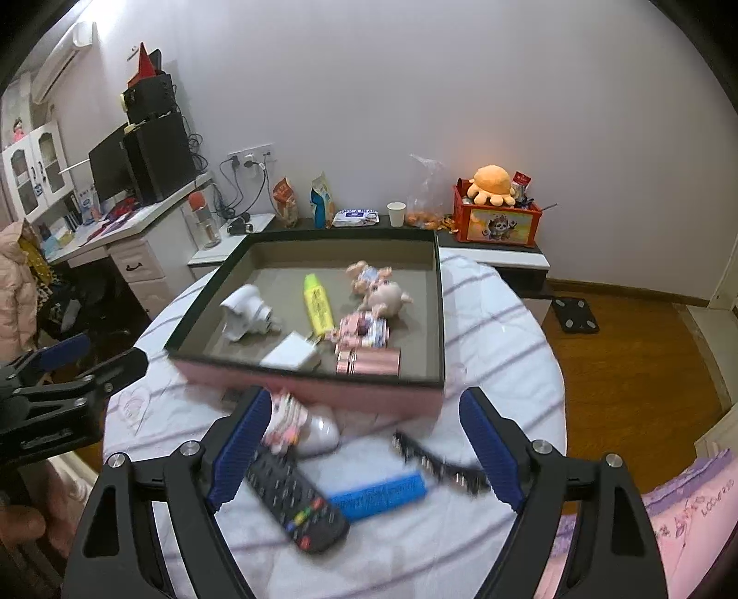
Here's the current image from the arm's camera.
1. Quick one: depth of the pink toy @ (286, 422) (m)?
0.194 m
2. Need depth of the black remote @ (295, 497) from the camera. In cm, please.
16.3 cm
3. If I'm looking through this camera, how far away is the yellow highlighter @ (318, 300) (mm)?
333 mm
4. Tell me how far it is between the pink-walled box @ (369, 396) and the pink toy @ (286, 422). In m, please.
0.069 m
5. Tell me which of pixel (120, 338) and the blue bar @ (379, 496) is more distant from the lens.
pixel (120, 338)
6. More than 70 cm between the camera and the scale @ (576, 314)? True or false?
true
